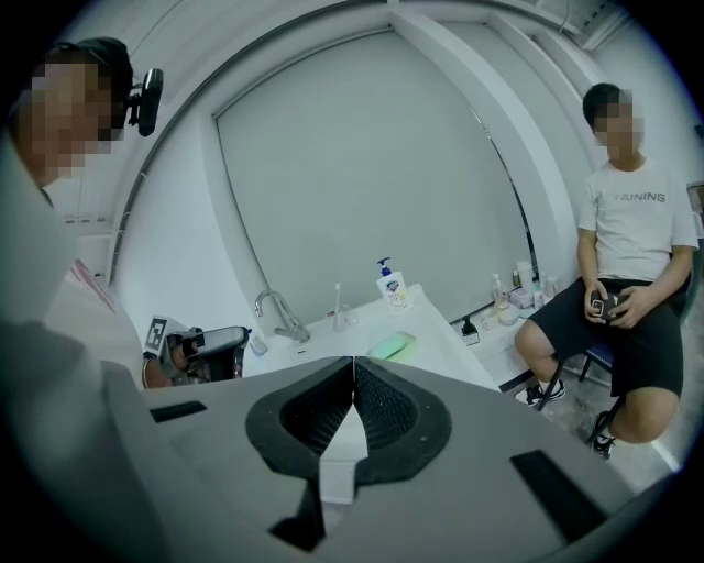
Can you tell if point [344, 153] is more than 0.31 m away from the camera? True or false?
true
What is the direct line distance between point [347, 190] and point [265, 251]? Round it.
It's about 0.58 m.
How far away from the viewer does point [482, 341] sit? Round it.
It's 0.64 m away.
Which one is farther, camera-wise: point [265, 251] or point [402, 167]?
Point [265, 251], it's more distant.
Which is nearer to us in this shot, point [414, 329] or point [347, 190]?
It's point [414, 329].
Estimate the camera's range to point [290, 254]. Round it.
It's 0.89 m away.
